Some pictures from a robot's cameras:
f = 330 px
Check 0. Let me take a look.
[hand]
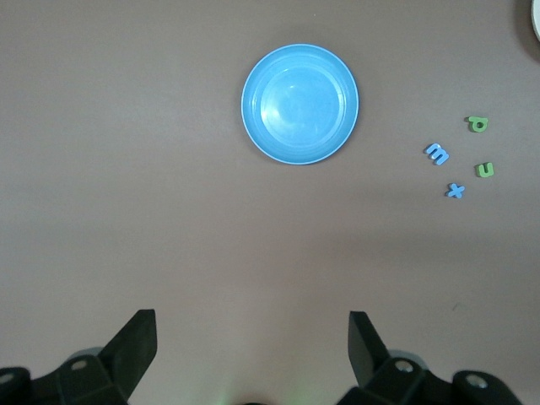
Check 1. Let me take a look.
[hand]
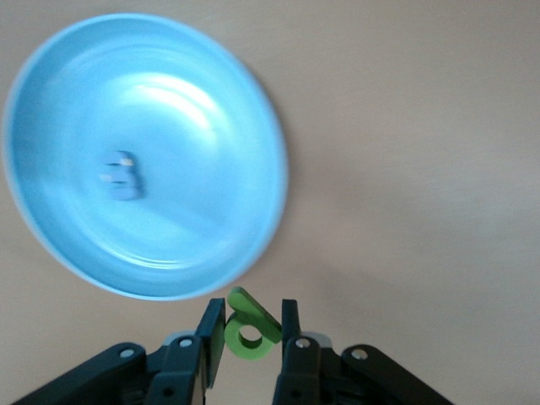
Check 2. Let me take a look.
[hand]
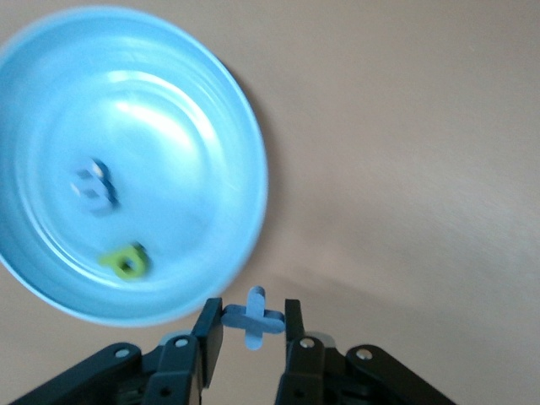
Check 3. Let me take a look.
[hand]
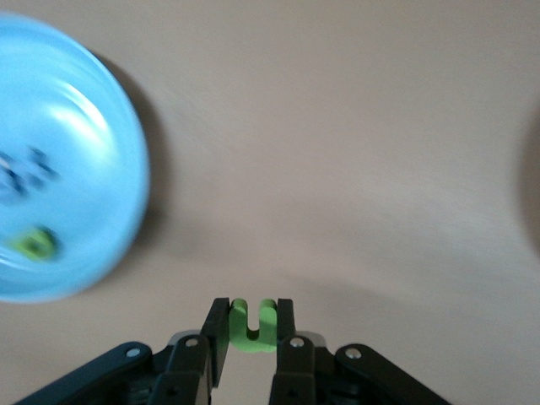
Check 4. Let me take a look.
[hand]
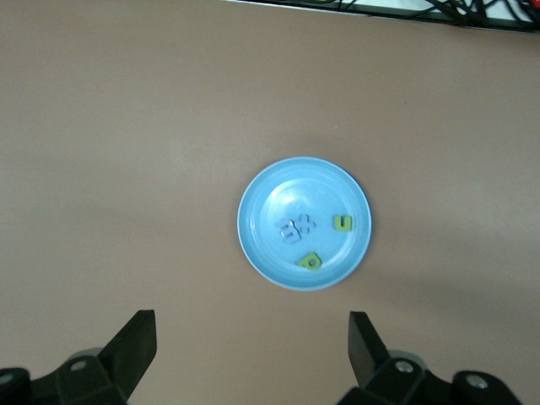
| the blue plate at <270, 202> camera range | 51.3 centimetres |
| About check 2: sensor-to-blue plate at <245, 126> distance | 20.1 centimetres |
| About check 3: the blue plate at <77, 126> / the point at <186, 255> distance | 12.8 centimetres |
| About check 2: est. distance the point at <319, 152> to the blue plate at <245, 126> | 5.2 centimetres |
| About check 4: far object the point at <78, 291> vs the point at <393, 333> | the point at <78, 291> |
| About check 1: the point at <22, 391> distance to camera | 32.2 centimetres |
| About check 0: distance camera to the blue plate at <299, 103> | 57.4 centimetres |
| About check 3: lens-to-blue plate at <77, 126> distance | 24.5 centimetres |
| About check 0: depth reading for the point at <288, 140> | 58.5 centimetres |
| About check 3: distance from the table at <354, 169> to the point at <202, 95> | 12.7 centimetres |
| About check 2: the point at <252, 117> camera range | 19.1 centimetres |
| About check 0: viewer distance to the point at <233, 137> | 59.5 centimetres |
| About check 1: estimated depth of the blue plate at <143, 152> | 24.1 centimetres |
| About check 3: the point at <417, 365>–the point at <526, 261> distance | 12.0 centimetres |
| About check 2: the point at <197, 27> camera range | 21.1 centimetres |
